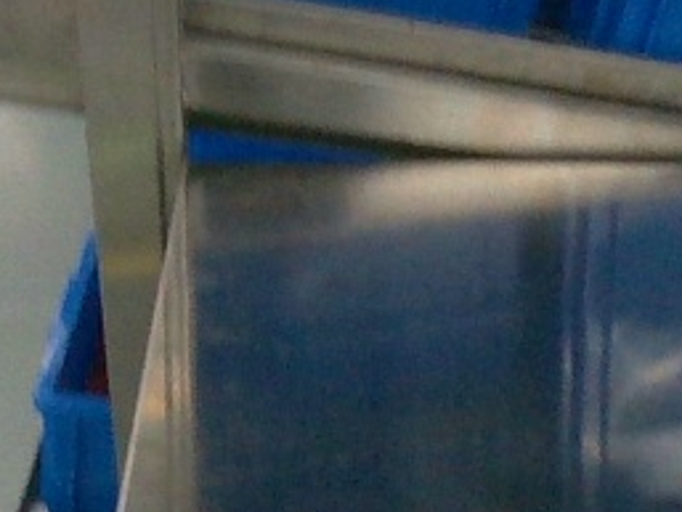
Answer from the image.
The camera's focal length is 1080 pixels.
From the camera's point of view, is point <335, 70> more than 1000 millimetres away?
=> No.
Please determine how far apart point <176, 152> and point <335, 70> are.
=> 121 millimetres.
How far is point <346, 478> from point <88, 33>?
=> 378 millimetres.
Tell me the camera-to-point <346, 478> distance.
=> 435 millimetres.
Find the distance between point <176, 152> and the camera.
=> 735 millimetres.
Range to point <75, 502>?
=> 989 millimetres.
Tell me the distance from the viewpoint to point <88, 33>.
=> 684 millimetres.
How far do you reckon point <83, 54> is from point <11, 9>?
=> 73 millimetres.
